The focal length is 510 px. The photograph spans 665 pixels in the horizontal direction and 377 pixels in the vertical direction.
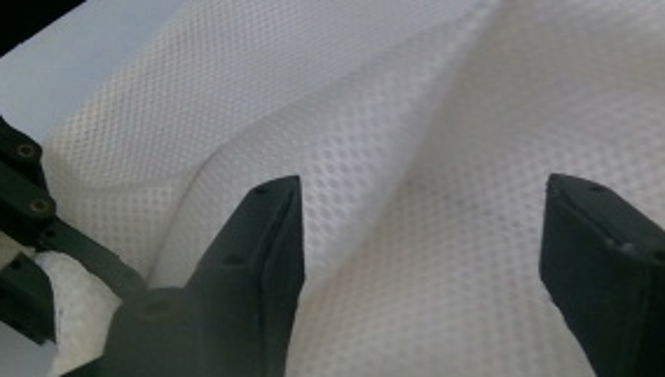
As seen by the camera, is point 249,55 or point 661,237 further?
point 249,55

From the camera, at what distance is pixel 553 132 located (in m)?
0.168

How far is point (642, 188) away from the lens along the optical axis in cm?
14.7

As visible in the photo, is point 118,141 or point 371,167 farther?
point 118,141

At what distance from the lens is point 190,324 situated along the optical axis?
2.48 inches

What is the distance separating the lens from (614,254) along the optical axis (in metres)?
0.074

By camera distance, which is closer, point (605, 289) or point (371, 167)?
point (605, 289)

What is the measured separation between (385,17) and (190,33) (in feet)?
0.365

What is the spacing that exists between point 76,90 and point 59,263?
184 millimetres

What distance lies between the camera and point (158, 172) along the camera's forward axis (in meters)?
0.239

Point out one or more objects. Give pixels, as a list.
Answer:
- mesh bag [584,52]

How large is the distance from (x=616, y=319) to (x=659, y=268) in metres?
0.012

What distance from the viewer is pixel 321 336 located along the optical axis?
15.9 cm

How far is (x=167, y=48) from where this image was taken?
0.929 feet

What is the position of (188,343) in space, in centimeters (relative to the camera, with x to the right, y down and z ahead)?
(-1.6, 1.8, 6.0)

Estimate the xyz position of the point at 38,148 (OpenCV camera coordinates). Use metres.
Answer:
(-0.105, -0.014, 0.192)

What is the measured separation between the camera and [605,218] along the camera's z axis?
0.262 feet

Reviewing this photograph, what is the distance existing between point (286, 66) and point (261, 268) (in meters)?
0.193
